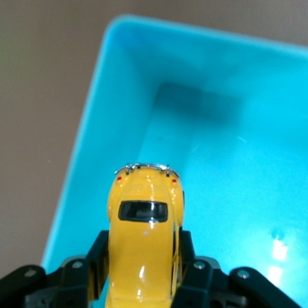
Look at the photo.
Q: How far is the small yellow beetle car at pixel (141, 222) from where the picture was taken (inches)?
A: The distance between the lens and the small yellow beetle car at pixel (141, 222) is 5.4 inches.
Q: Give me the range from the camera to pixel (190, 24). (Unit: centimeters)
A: The distance between the lens and pixel (190, 24) is 24.6 centimeters.
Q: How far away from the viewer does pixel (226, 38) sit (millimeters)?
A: Pixel (226, 38) is at a depth of 158 millimeters.
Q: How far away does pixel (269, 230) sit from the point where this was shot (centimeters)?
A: From where the picture was taken, pixel (269, 230) is about 22.2 centimeters away.
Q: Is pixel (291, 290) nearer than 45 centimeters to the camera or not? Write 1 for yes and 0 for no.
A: 1
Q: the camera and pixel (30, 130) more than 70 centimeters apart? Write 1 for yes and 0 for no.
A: 0
